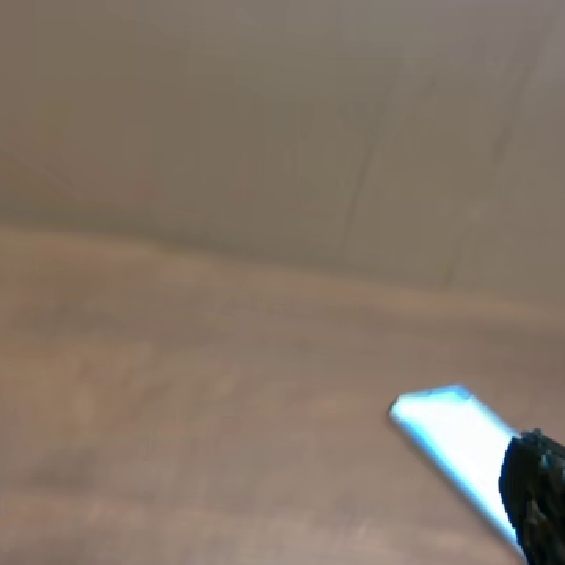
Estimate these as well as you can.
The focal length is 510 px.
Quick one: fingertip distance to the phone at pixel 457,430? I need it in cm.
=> 34.1 centimeters
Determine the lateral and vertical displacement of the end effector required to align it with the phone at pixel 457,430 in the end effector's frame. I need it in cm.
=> right 16.7 centimeters / down 19.6 centimeters
